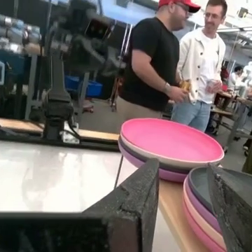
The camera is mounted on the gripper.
The stacks @ (x=171, y=143) sits 13.8 in from the gripper's fingertips.
